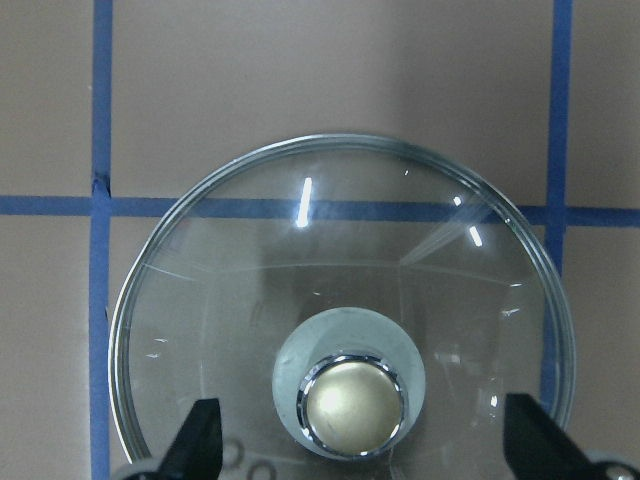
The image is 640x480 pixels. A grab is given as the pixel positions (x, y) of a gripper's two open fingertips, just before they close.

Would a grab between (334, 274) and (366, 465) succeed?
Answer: Yes

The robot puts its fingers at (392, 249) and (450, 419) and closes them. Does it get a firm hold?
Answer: No

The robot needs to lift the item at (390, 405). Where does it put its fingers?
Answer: [[258, 403], [433, 361]]

